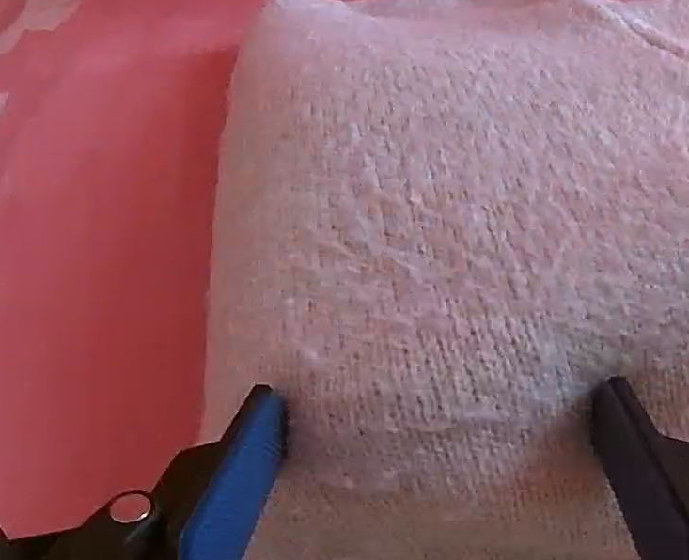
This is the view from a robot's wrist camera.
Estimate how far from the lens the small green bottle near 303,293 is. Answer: Not found
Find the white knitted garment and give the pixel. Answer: 514,231
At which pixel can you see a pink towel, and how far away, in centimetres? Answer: 63,287, 23.1 cm
